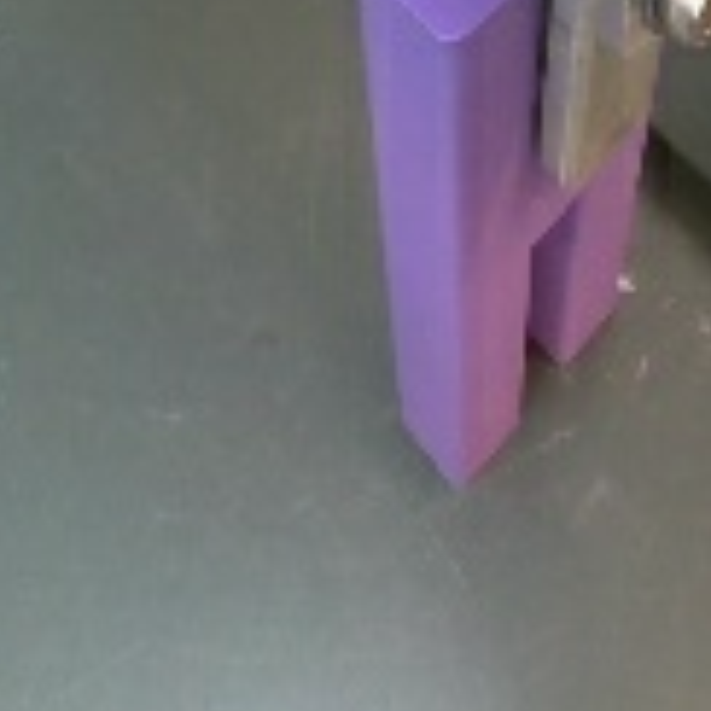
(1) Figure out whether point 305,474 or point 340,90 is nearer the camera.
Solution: Point 305,474 is nearer the lens.
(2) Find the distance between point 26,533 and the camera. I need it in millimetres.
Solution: Somewhere near 203mm.
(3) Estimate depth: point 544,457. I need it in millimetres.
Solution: Approximately 196mm.
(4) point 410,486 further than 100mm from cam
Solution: Yes.
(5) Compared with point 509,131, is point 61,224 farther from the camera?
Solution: Yes.
